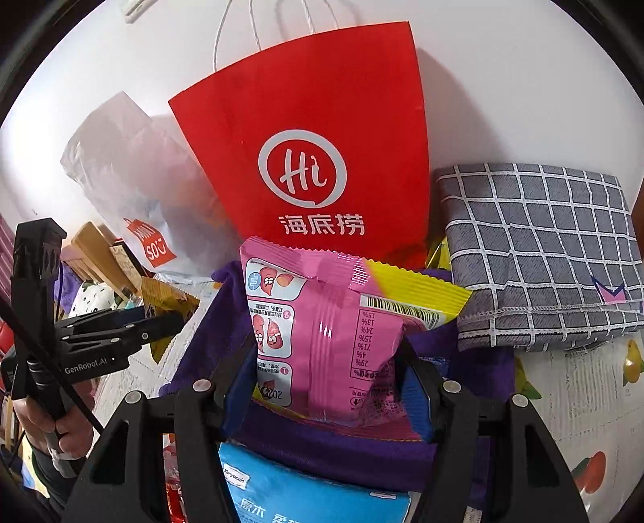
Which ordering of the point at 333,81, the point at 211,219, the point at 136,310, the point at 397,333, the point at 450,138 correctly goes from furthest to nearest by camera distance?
the point at 211,219 → the point at 450,138 → the point at 136,310 → the point at 333,81 → the point at 397,333

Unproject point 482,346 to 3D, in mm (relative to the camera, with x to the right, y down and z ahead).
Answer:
(132, 62, 175)

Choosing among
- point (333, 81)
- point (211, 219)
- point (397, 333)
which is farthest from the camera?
point (211, 219)

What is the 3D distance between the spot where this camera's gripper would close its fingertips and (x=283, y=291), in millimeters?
48

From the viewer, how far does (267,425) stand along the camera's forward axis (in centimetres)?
20.6

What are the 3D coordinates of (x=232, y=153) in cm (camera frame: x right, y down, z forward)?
(-9.2, -11.6, 20.7)

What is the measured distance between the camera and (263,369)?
0.10 meters

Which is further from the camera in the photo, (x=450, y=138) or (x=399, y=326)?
(x=450, y=138)

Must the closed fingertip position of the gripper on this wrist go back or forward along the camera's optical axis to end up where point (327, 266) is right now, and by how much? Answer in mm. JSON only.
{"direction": "back", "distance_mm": 26}

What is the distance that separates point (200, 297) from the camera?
363 millimetres

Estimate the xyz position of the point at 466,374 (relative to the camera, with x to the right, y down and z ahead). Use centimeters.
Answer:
(12.7, 9.2, 18.7)

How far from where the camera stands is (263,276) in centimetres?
10.0

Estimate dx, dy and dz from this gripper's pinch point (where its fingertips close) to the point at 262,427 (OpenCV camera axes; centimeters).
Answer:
(-6.5, 11.5, 7.6)

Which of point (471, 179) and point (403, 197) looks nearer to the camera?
point (403, 197)

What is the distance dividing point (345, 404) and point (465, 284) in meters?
0.18

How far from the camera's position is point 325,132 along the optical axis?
0.17m

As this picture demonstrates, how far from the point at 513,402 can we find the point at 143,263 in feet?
1.66

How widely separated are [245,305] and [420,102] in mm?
305

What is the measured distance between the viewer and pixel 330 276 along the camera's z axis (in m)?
0.10

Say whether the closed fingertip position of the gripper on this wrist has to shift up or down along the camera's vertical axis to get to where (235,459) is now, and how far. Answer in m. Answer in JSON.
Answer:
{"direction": "down", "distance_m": 0.111}

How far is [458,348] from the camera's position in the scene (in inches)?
7.62

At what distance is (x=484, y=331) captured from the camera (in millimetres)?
177

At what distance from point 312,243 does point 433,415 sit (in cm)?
24.2

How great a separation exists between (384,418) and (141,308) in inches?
8.98

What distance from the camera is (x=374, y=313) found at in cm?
8.7

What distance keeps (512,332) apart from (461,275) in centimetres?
7.5

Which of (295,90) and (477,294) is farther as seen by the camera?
(477,294)
